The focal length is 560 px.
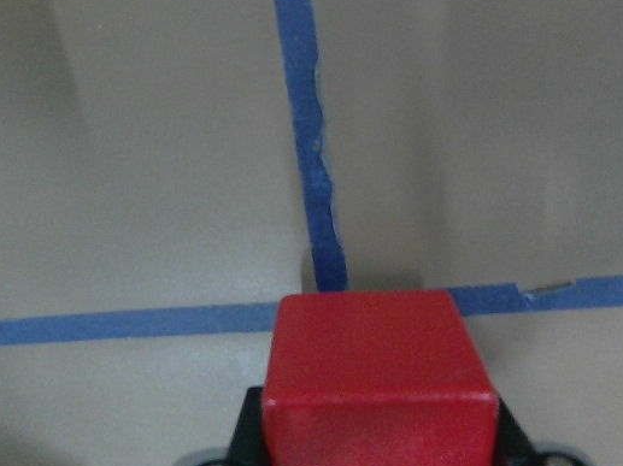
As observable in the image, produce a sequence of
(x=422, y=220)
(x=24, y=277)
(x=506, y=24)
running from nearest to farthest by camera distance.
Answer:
(x=506, y=24), (x=422, y=220), (x=24, y=277)

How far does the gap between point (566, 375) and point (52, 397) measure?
0.174 metres

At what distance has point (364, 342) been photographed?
134 mm

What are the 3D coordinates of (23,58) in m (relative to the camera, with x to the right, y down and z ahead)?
(-0.083, -0.051, 0.163)

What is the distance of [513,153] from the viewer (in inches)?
5.91

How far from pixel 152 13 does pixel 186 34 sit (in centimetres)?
1.1

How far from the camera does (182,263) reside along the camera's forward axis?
17.7cm

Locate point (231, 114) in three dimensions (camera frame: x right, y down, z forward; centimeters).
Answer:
(-2.3, -3.4, 15.9)

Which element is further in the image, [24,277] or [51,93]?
[24,277]

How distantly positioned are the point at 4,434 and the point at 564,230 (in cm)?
20.7

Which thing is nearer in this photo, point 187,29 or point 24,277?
point 187,29

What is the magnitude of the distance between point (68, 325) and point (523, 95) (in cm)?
16.0

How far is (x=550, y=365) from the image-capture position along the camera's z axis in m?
0.170

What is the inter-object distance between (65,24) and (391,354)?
126 millimetres

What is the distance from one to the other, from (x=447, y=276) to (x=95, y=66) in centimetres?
11.8

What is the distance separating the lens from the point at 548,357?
0.169 m

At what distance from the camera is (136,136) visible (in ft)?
0.543

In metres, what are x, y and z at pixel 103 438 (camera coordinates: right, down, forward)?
(-0.075, 0.074, 0.206)

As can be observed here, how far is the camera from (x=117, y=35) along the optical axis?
0.156m

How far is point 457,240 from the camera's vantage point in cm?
16.1

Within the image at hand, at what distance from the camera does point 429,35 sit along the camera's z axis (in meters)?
0.143

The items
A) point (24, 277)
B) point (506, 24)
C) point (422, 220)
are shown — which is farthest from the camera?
point (24, 277)
